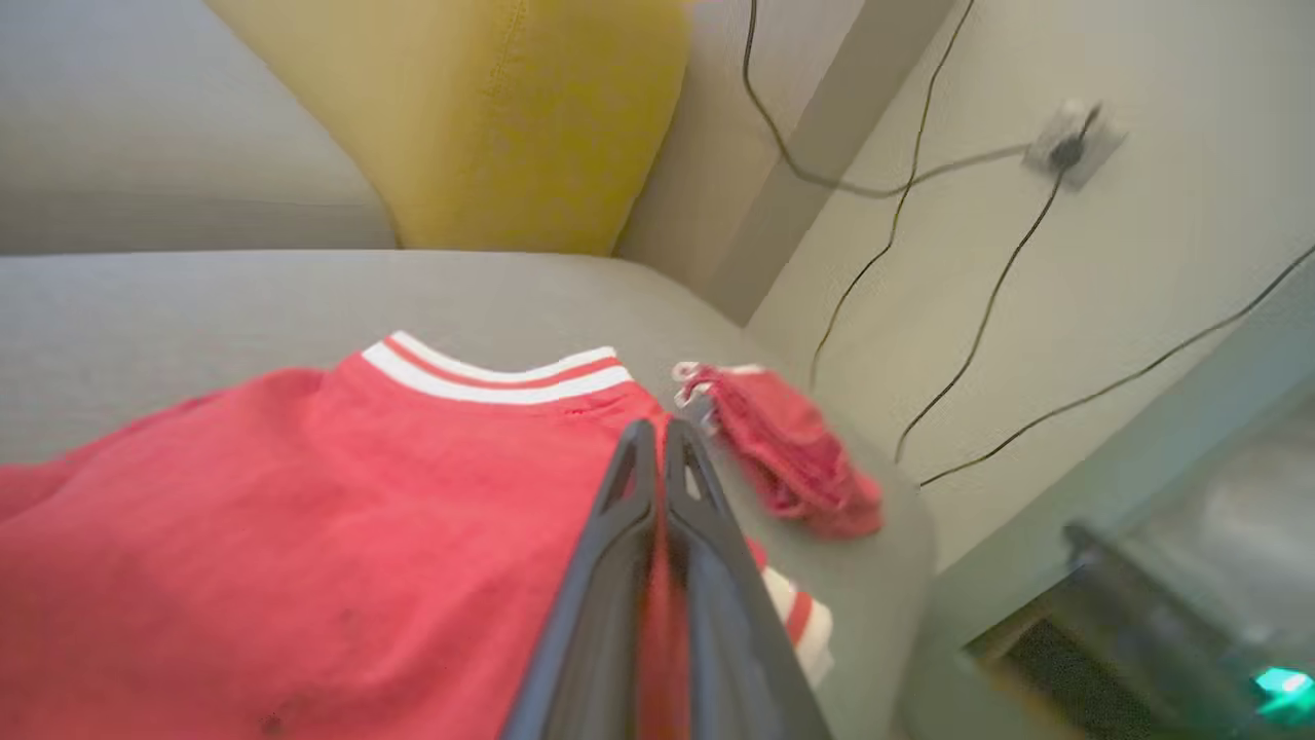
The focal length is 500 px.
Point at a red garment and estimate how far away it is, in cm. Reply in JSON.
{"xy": [815, 489], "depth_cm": 30.6}
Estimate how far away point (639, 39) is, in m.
0.568
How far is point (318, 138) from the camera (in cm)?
59.2
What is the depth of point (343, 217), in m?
0.519
